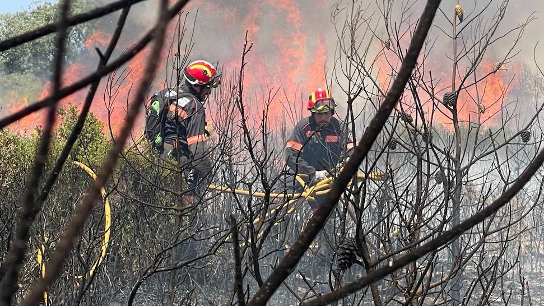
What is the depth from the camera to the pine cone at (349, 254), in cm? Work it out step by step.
Edge pixels: (345, 237), (345, 270)
Physical span across the line of sight ~ 7.5 cm
Span in pixels = 270 - 237 = 33 px
Focal length ~ 710 px
Distance from the camera = focal length * physical span / span in pixels = 710 * 7.5 / 33 = 161.4 cm
